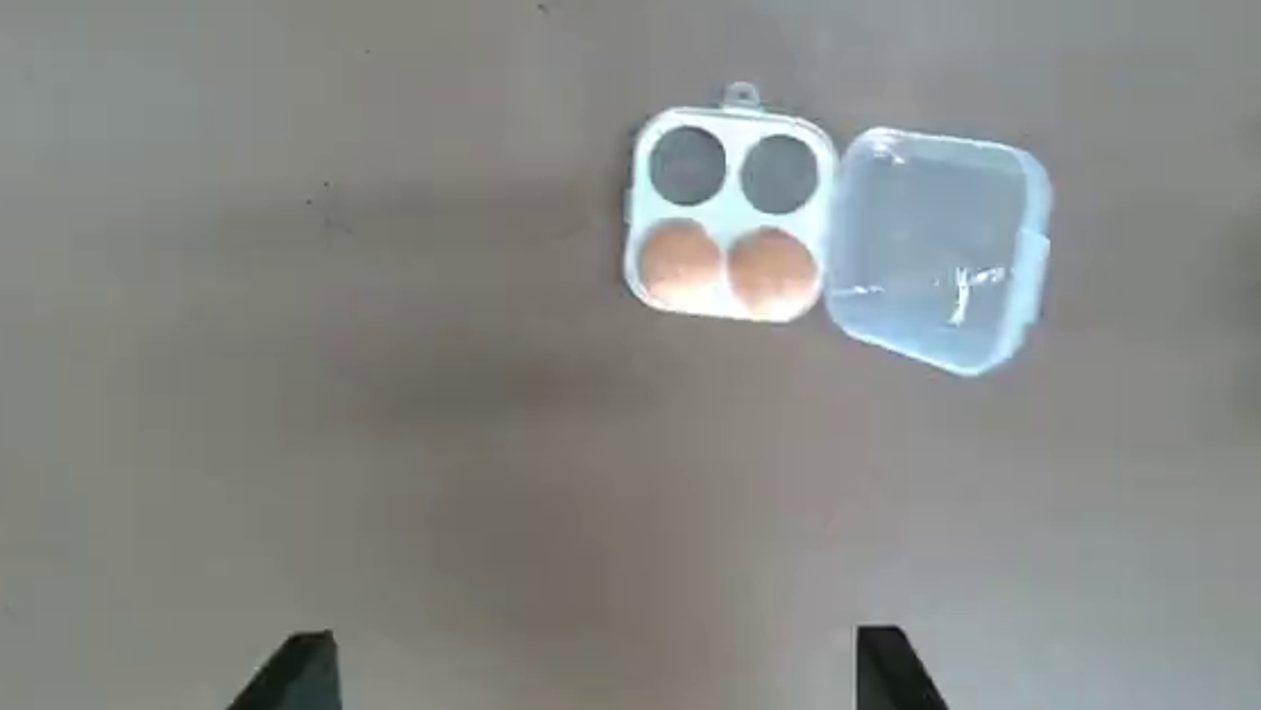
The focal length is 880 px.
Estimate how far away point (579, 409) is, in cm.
51.0
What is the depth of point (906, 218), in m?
0.433
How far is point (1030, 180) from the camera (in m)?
0.367
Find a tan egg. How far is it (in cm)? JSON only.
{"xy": [774, 271], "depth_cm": 44.1}
